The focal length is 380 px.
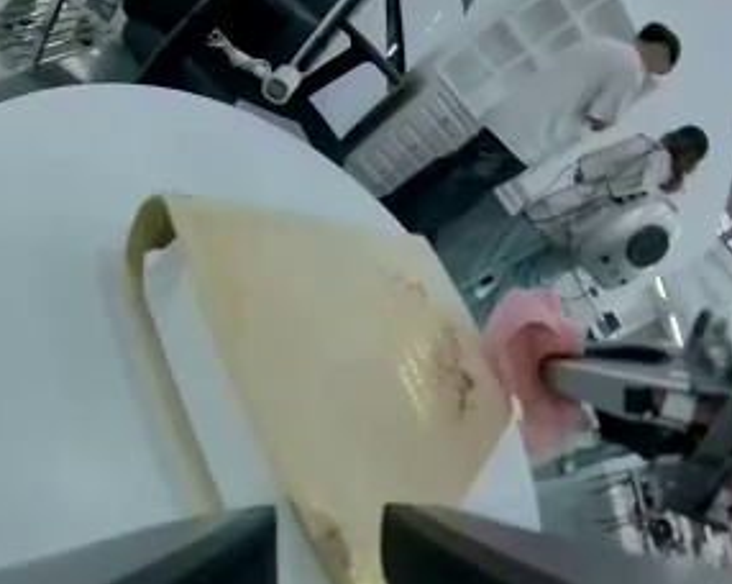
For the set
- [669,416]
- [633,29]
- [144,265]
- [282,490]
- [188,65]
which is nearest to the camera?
[282,490]

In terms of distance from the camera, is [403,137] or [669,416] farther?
[403,137]

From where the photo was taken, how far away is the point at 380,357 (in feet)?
0.589

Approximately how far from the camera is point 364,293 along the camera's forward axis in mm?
198

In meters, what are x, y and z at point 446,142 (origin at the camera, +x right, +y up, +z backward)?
(0.456, 0.838, -2.091)

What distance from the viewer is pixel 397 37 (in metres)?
1.154

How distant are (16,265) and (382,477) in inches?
6.50

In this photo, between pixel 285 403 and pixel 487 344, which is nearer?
pixel 285 403

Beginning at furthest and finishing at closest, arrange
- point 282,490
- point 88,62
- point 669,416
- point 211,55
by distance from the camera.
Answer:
point 88,62 → point 211,55 → point 669,416 → point 282,490

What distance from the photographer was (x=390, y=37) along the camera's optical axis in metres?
1.157

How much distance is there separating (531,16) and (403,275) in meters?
2.517

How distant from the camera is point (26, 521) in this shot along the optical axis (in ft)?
0.263

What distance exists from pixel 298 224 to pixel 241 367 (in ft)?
0.289

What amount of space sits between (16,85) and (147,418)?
4.419 ft

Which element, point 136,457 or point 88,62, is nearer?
point 136,457

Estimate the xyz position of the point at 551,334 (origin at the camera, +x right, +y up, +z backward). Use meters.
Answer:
(0.135, -0.029, -0.267)

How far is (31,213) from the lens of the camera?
126mm

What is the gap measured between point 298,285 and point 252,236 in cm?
2.8

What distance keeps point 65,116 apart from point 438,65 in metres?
2.455

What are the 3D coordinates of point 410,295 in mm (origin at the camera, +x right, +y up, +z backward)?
(28, -2, -240)

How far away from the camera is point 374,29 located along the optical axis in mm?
1147

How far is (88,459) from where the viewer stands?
4.19 inches

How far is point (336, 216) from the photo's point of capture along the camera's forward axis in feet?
1.070
